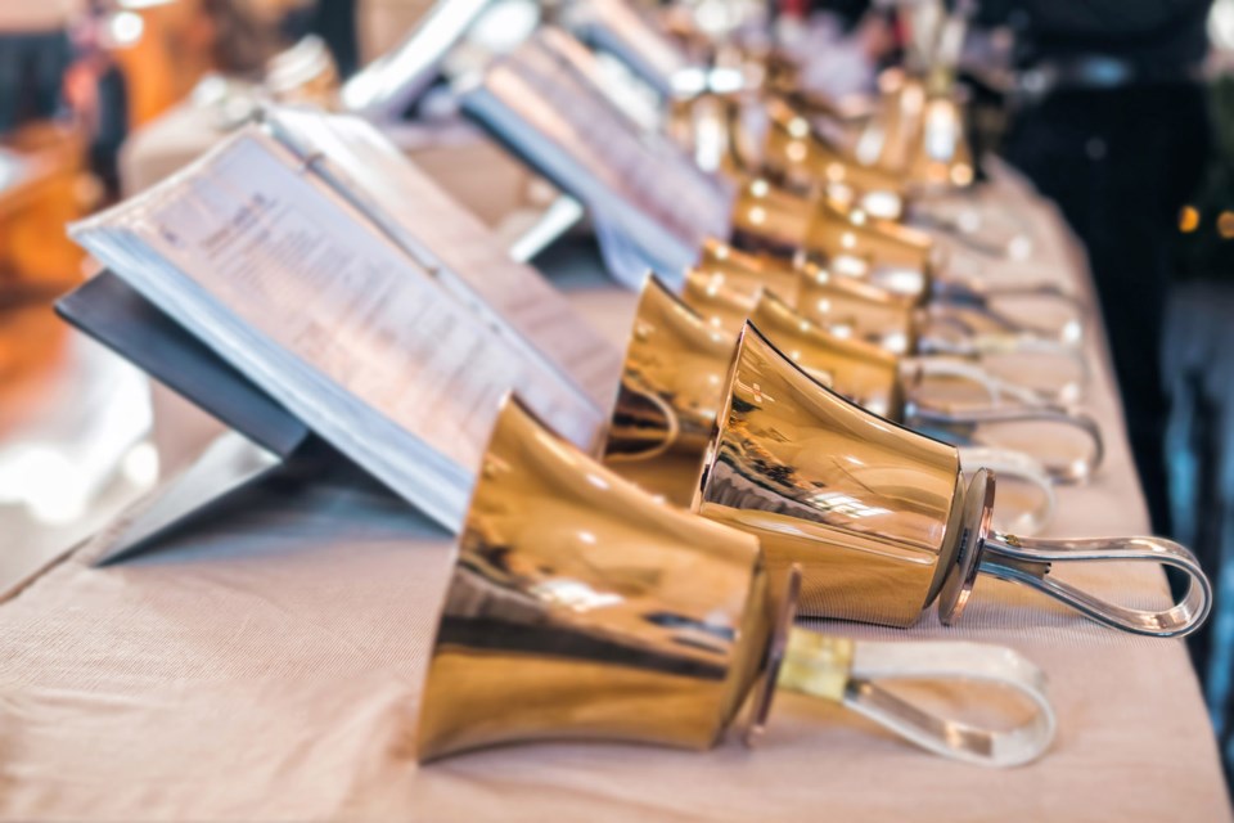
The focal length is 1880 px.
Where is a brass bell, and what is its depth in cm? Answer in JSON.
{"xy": [653, 628], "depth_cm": 72.9}
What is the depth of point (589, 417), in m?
1.095
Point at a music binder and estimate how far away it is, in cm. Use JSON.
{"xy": [321, 356], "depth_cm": 95.7}
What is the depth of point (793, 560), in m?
0.830
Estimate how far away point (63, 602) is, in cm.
91.0
